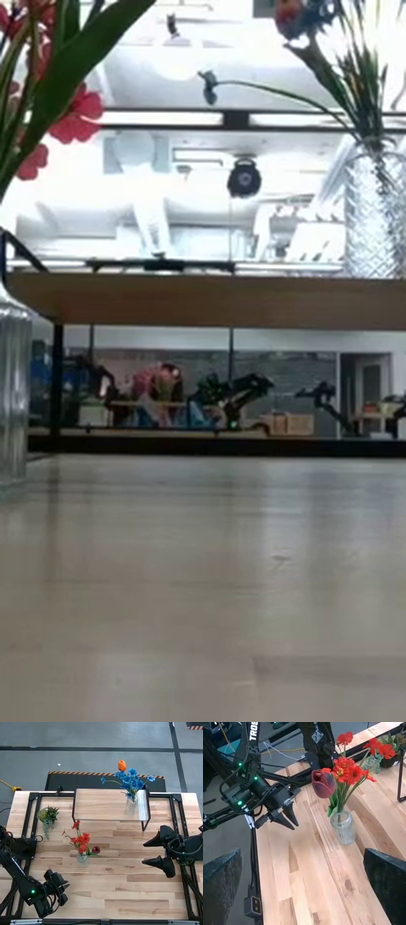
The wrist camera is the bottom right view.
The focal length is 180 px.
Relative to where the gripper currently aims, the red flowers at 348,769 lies 4in right and 1in up.
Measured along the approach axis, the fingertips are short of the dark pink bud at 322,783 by 7in.
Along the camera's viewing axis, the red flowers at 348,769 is 14in out.
